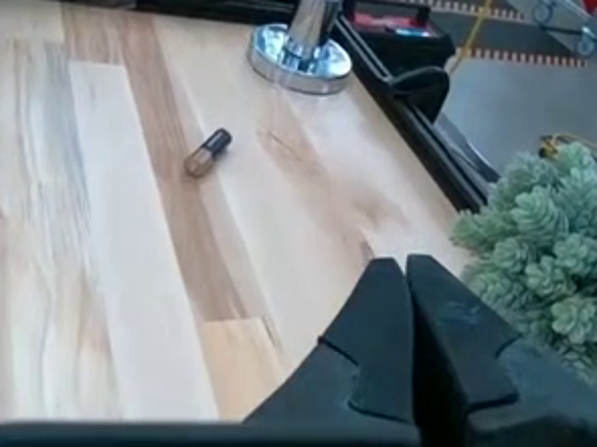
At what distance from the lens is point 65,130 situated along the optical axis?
0.448 metres

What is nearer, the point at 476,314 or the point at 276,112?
the point at 476,314

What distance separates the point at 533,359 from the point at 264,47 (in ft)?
1.815

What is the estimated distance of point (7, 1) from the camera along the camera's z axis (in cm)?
56.0

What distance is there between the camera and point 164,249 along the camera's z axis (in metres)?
0.388

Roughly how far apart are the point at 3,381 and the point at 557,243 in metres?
0.255

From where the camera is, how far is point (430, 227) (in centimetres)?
48.1

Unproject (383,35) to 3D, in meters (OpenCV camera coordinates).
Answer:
(0.257, -0.570, 1.931)

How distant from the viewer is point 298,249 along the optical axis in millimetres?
421

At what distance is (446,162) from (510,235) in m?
0.218

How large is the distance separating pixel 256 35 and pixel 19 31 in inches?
7.96

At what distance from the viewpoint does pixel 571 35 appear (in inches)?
152.35

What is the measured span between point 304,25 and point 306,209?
21.0cm

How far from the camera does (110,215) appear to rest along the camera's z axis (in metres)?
0.397

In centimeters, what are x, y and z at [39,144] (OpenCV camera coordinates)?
(-16.8, -5.2, 42.8)

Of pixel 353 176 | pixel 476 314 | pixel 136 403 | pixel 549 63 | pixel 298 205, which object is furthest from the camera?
pixel 549 63

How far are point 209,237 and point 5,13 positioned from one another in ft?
0.971

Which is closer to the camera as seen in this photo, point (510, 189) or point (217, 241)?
point (510, 189)

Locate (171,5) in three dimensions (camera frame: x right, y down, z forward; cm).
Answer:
(-12.3, -21.1, 62.2)

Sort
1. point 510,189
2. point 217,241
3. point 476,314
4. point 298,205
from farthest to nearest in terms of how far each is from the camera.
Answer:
point 298,205, point 217,241, point 510,189, point 476,314

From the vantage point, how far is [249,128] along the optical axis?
20.22 inches

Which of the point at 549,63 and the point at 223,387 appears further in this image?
the point at 549,63

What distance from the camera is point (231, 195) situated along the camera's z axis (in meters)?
0.445
